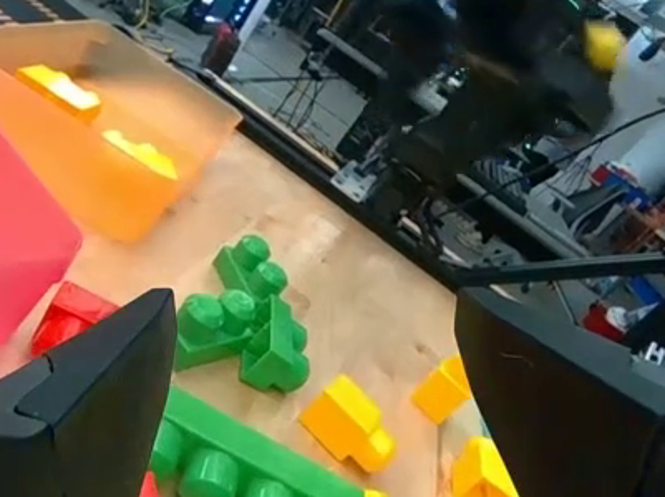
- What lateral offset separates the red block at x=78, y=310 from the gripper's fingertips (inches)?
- left 4.1 inches
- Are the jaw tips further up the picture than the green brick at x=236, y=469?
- yes
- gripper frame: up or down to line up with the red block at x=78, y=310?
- down
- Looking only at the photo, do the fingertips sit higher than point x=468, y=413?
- yes
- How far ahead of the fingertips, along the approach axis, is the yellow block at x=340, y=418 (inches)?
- approx. 7.1 inches
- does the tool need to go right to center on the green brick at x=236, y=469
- no
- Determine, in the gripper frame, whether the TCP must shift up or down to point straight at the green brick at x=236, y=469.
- down
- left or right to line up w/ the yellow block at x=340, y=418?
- right
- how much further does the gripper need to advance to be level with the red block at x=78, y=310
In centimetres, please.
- approx. 14.5 centimetres
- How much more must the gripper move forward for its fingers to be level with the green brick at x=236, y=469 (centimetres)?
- approx. 10.6 centimetres
